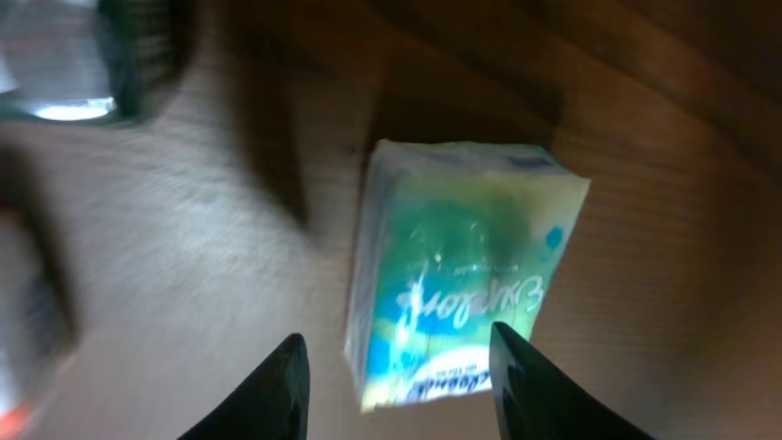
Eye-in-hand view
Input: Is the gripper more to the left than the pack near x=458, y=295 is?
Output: yes
